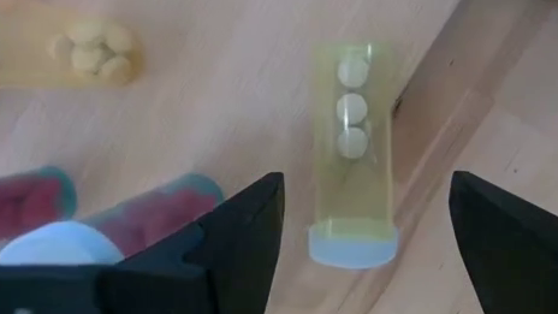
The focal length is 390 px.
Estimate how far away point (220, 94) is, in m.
0.14
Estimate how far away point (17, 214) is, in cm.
12.4
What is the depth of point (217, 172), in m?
0.14
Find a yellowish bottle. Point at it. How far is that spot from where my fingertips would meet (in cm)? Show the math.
Where the fingertips would meet: at (369, 188), depth ≈ 10.9 cm
Yellowish bottle: at (350, 150), depth ≈ 13.1 cm
Forward = object depth - fingertip depth = 13.1 - 10.9 = 2.2 cm
Right of the fingertips ≈ -0.4 cm
Down from the fingertips ≈ -0.9 cm
Distance = sqrt(forward^2 + right^2 + down^2) = sqrt(2.2^2 + (-0.4)^2 + (-0.9)^2) = 2.4 cm
